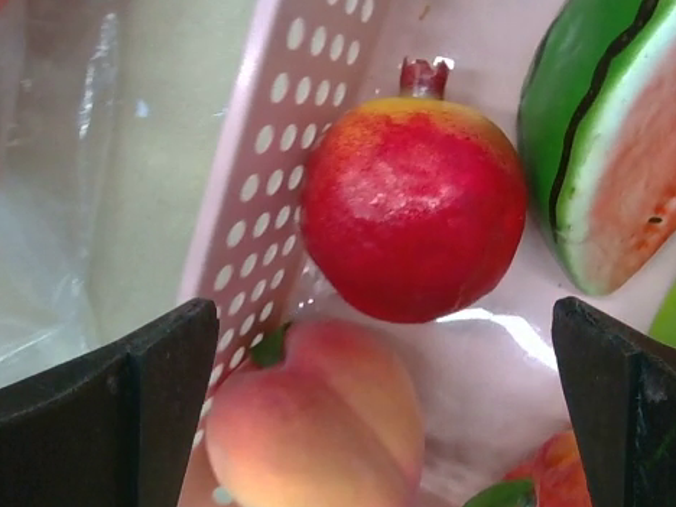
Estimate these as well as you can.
The z-distance from the camera to the basket @ (306,84) is 17.0 centimetres.
Of the red fruit @ (412,192) and point (0,31), the one farther from the camera is point (0,31).
By my estimate, point (226,57) is 23.1 centimetres from the camera.
The estimated distance from the basket @ (306,84) to the red fruit @ (412,192) is 4.8 centimetres.
From the lens, point (653,384) is about 8.9 centimetres away.
Looking through the camera, point (561,426) is about 22.4 centimetres away.
From the viewpoint of this photo, point (223,67) is 23.3 centimetres away.
